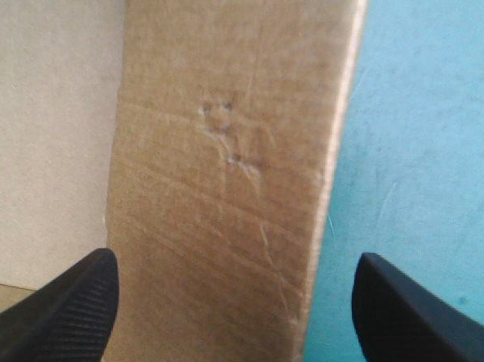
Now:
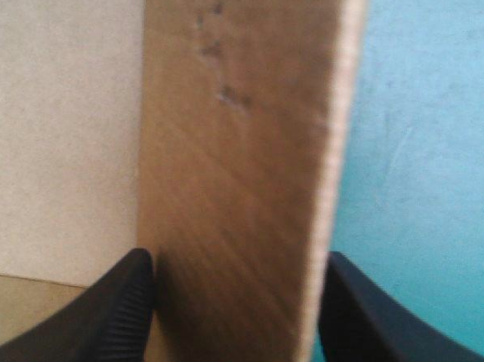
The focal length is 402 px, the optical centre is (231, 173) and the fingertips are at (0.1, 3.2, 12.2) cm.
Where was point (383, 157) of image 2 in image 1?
[374, 205]
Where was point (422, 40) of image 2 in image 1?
[403, 117]
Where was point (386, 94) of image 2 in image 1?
[376, 157]
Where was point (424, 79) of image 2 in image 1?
[405, 147]
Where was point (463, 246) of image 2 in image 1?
[439, 278]
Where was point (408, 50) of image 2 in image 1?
[393, 125]
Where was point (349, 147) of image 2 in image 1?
[347, 196]
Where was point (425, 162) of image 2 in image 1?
[407, 210]
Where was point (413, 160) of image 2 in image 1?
[398, 208]
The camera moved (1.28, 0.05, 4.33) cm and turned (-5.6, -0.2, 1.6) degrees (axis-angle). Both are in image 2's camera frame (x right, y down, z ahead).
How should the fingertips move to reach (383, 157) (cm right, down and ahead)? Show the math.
Match in image 1: (374, 205)
Lens distortion: small
With the camera's turn undone = (374, 205) rotated by (5.6, 0.2, -1.6) degrees = (376, 162)
Shift in x = 376 - 383 = -7 px, too small to triangulate
Estimated depth ~ 15.7 cm
Right of the camera = (x - centre x) * depth / focal length = (383 - 231) * 15.7 / 402 = 5.9 cm
Down from the camera = (y - centre y) * depth / focal length = (157 - 173) * 15.7 / 402 = -0.6 cm
Offset = (right, down, depth) - fingertips = (5.9, -0.6, 15.7) - (0.1, 3.2, 12.2) = (5.8, -3.8, 3.5) cm
Is that point where the fingertips would close? no
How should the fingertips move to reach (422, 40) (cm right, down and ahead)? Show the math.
Match in image 1: (403, 117)
Lens distortion: small
With the camera's turn undone = (403, 117) rotated by (5.6, 0.2, -1.6) degrees = (406, 71)
Shift in y = 71 - 40 = 31 px
Pixels from centre = 71 - 173 = -102 px
Depth = (focal length * move down - pixels from centre * move ahead) / shift = (402 * 0.05 - (-102) * 4.33) / 31 = (20.1 - (-441.66)) / 31 = 461.76 / 31 = 14.9 cm
Right of the camera = (x - centre x) * depth / focal length = (422 - 231) * 14.9 / 402 = 7.1 cm
Down from the camera = (y - centre y) * depth / focal length = (40 - 173) * 14.9 / 402 = -4.9 cm
Offset = (right, down, depth) - fingertips = (7.1, -4.9, 14.9) - (0.1, 3.2, 12.2) = (7.0, -8.1, 2.7) cm
Is that point where the fingertips would close? no
